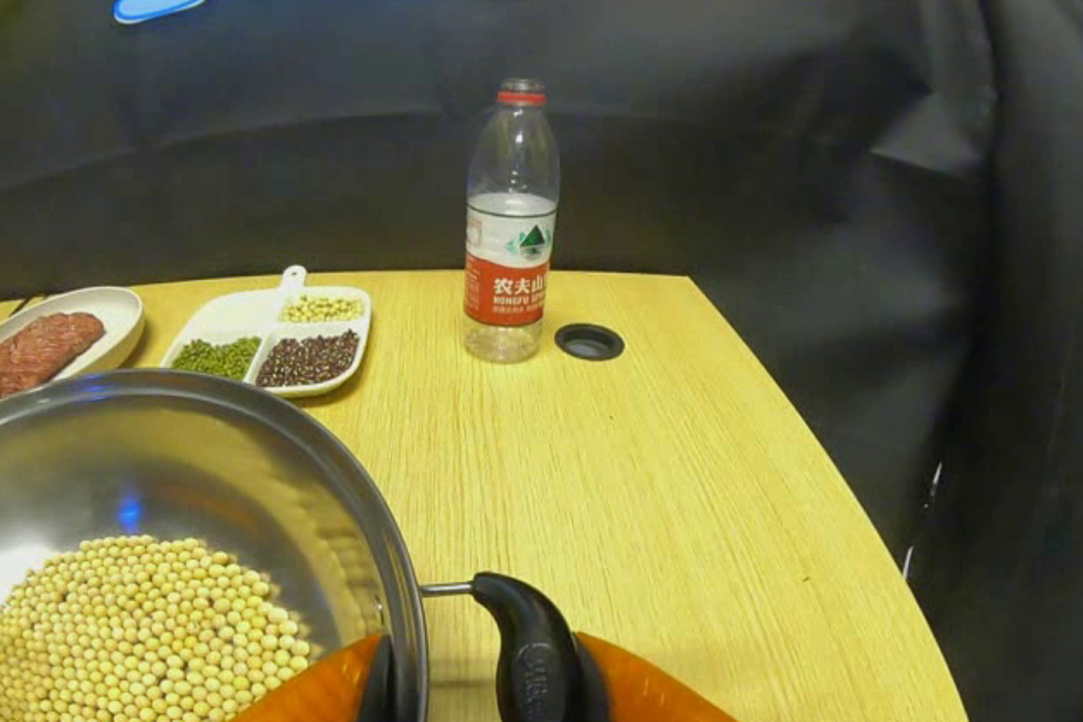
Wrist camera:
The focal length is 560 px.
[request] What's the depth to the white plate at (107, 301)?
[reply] Depth: 48.6 cm.
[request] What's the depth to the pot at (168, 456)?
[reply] Depth: 22.1 cm.
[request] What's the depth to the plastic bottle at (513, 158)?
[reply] Depth: 31.7 cm.
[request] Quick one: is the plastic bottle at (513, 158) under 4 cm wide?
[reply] no
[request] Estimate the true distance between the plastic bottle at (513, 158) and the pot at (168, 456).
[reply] That's roughly 27.9 cm.
